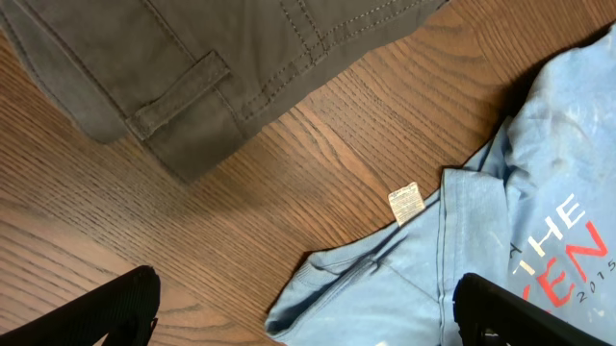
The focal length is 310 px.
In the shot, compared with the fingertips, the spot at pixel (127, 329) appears lower.
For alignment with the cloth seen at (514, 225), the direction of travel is right.
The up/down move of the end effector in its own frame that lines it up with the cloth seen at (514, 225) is 4 inches down.
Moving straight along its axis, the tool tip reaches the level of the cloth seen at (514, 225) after 6 inches.
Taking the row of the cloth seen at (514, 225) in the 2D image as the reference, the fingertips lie below it.
